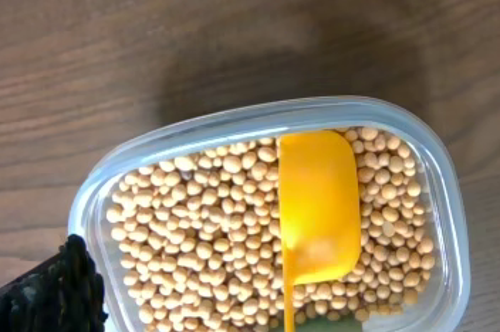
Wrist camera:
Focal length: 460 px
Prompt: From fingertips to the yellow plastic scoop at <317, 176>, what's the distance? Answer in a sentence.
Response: The gap from the gripper tips to the yellow plastic scoop at <317, 176> is around 3.6 inches.

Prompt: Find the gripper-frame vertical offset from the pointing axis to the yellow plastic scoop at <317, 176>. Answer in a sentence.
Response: The TCP, moving up or down in the gripper's frame to center on the yellow plastic scoop at <317, 176>, needs to go 1.3 inches down.

